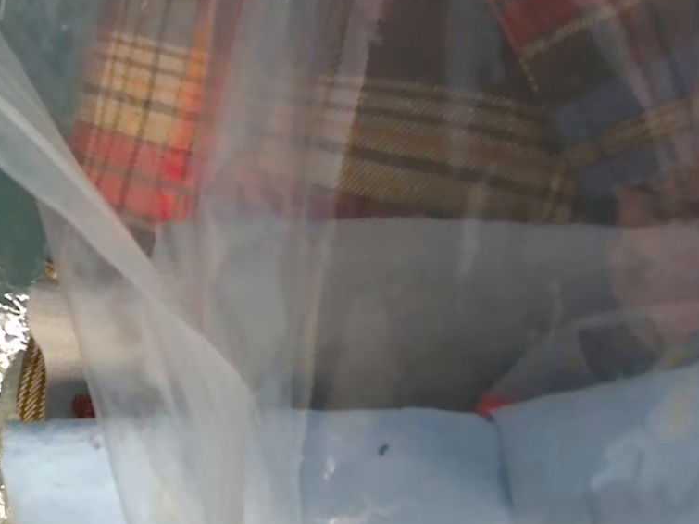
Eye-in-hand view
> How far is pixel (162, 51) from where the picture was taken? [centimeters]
about 16.1cm
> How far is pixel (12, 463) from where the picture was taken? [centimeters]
about 12.8cm
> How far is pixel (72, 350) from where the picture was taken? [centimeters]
about 14.0cm
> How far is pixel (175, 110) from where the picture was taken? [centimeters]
about 15.8cm
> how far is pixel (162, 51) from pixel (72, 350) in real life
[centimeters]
about 7.5cm
